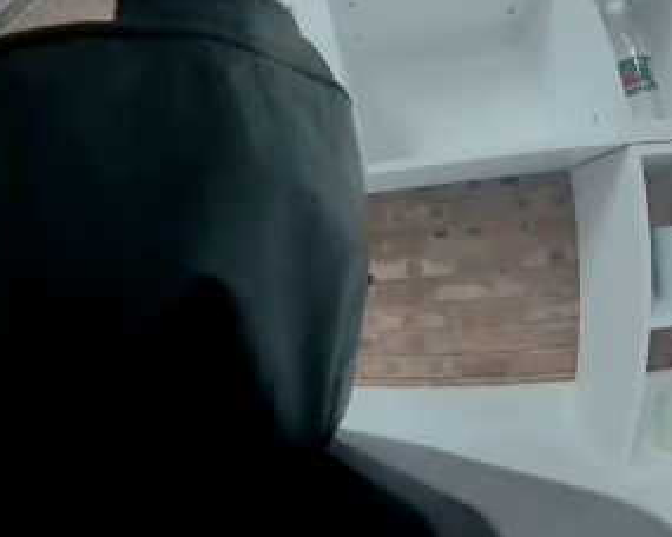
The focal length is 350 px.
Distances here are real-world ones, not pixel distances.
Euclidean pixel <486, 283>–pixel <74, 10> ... 163.0 centimeters
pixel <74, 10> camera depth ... 92.6 centimeters
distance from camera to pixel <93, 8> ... 91.3 centimeters
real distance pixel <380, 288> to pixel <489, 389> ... 31.9 centimeters
